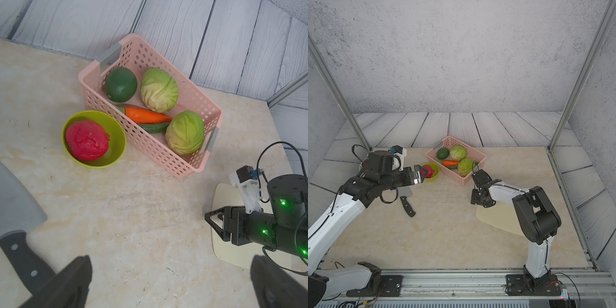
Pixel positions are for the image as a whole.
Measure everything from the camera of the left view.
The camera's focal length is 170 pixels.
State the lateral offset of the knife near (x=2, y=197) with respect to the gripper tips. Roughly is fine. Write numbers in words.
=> left: ten inches
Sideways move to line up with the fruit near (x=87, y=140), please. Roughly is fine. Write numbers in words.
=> left: five inches
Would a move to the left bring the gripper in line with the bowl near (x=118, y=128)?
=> yes
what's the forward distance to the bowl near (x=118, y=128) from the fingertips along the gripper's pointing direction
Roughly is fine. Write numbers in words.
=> eleven inches
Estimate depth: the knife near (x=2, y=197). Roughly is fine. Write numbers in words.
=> eleven inches
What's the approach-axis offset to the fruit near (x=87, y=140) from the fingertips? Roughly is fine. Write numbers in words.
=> eight inches
